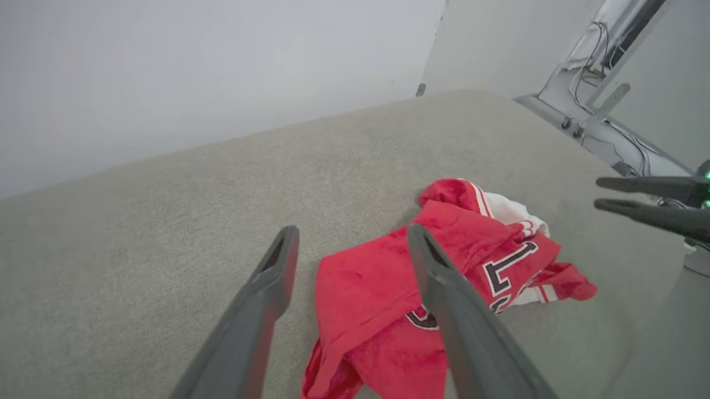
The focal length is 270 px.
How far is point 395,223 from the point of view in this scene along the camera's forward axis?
1.018 ft

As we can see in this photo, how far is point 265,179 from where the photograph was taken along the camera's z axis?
333 millimetres

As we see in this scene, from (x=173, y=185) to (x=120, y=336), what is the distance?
0.541 ft

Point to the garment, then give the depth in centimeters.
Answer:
(388, 300), 21.3 centimeters

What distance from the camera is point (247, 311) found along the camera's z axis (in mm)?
67

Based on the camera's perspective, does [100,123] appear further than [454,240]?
Yes

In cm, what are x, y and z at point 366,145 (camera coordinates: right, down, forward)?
(2.0, -6.7, 39.9)

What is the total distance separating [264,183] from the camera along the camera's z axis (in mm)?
329

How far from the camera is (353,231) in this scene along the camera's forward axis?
298 mm

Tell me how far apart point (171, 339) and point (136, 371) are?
3.1cm

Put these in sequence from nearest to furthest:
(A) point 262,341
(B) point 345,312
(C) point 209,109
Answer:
(A) point 262,341
(B) point 345,312
(C) point 209,109

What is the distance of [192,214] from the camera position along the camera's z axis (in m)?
0.291

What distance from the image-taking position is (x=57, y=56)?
313mm

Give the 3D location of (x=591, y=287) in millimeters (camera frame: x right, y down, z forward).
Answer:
(240, 98, 262)

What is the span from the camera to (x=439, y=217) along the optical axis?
0.271 metres

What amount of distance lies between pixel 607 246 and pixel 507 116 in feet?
0.943

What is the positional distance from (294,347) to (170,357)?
0.099 m

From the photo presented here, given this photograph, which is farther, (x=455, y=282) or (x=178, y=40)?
(x=178, y=40)
